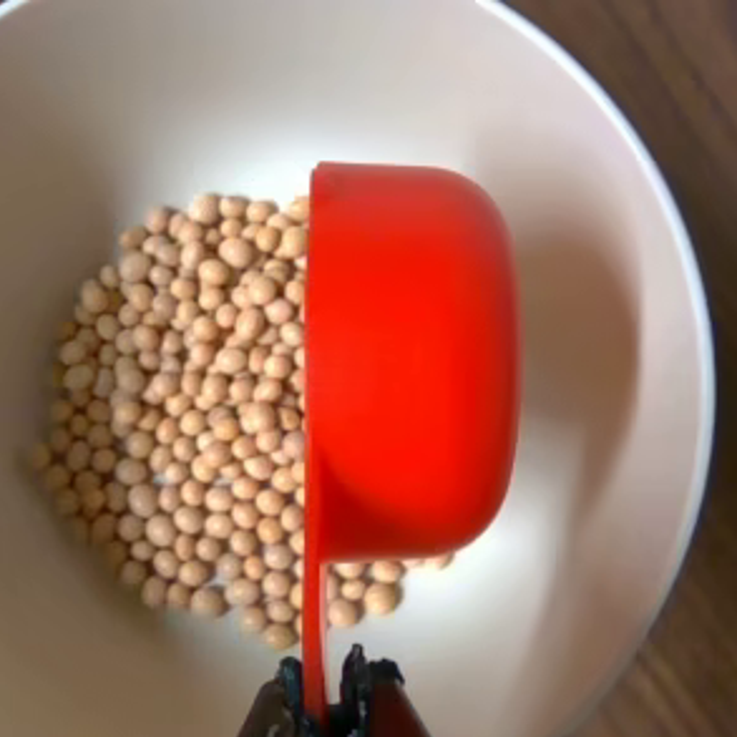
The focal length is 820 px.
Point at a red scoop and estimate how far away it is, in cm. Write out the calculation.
Location: (411, 340)
Opposite edges: (306, 441), (513, 442)
Span in pixels = √((513 − 306)² + (442 − 441)²) = 207 px
Physical span ≈ 2.8 cm
Distance = focal length × physical span / span in pixels = 820 × 2.8 / 207 = 11.1 cm
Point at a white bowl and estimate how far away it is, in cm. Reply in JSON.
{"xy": [94, 109], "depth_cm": 17.8}
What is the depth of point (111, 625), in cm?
19.3
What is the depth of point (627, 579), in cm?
14.3
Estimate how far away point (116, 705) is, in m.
0.17
